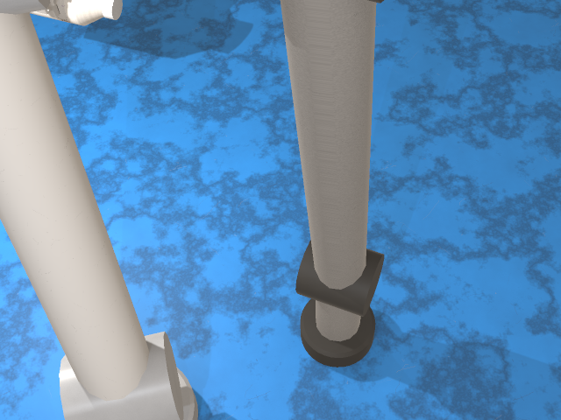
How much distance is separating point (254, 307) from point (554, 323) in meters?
0.354

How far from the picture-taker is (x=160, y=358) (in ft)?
2.097

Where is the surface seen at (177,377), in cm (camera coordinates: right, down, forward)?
(-10.6, 17.3, 70.6)

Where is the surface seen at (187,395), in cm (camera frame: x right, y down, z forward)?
(-9.9, 19.6, 72.4)

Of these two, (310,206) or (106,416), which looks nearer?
(310,206)

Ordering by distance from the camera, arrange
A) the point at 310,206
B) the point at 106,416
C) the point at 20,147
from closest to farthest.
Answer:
the point at 20,147, the point at 310,206, the point at 106,416

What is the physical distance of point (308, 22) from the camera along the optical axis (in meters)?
0.336

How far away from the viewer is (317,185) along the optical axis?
0.481 meters

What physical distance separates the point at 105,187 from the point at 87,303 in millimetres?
408

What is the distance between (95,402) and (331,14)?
0.445 metres

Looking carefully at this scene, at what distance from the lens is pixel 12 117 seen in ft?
1.445

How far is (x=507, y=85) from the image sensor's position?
1.012m

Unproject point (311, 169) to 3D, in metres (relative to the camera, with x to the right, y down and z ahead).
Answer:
(0.021, -0.028, 0.467)

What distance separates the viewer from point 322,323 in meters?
0.731

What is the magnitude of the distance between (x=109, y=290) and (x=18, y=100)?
0.184 m

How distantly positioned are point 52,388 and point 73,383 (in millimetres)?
164

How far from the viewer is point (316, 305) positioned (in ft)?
2.355

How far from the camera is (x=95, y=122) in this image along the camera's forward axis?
3.293ft

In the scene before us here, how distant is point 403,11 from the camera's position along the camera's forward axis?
1.117 meters

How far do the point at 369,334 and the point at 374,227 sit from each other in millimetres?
170

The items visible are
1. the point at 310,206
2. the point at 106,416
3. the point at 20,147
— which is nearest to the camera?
the point at 20,147
